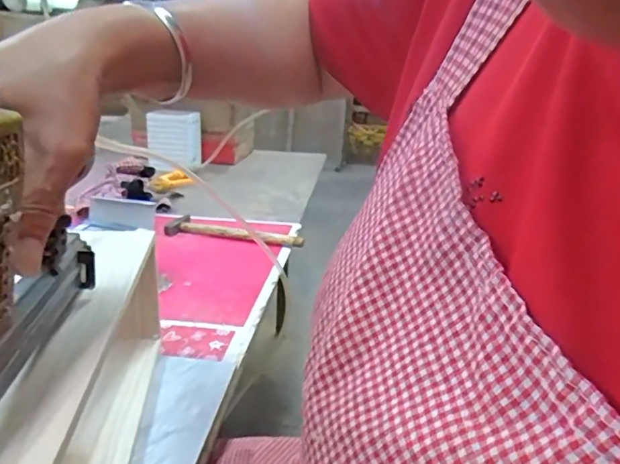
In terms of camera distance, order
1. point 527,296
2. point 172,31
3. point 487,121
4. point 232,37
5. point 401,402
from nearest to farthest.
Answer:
point 527,296
point 401,402
point 487,121
point 172,31
point 232,37

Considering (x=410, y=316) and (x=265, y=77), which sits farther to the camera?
(x=265, y=77)

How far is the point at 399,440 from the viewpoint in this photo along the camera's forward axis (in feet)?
0.546

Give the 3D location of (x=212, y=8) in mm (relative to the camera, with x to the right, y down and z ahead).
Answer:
(-65, -149, 350)

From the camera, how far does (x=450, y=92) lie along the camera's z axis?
228 millimetres

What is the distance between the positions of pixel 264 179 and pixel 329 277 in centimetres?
104.8

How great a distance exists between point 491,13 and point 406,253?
109mm

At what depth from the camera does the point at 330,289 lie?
0.932 ft

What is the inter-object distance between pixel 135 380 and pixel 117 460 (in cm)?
10.3

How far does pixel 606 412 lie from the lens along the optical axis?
0.116 meters

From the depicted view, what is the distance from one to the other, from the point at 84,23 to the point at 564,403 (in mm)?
280

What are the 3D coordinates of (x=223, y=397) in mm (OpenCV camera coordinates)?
(-81, 155, 491)

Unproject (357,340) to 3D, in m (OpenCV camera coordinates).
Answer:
(0.019, 0.043, 0.207)

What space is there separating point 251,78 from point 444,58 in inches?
6.84

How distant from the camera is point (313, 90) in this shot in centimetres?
41.8

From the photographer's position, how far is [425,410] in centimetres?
16.7

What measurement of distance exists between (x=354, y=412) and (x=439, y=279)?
0.186 ft

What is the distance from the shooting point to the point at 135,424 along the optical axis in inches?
17.13

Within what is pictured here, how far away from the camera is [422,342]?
18.5 cm

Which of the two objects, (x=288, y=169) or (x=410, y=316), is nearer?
(x=410, y=316)

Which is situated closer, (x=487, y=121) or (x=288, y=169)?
(x=487, y=121)

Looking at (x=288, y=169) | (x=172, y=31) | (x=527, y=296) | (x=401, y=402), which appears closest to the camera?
(x=527, y=296)

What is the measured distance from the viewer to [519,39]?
0.197 metres
